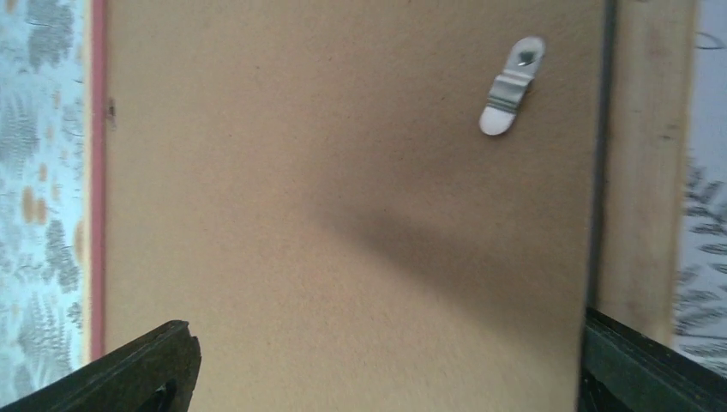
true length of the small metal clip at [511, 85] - 3.1 cm.
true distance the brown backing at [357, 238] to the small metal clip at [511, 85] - 7.6 cm.
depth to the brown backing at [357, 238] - 14.4 cm.
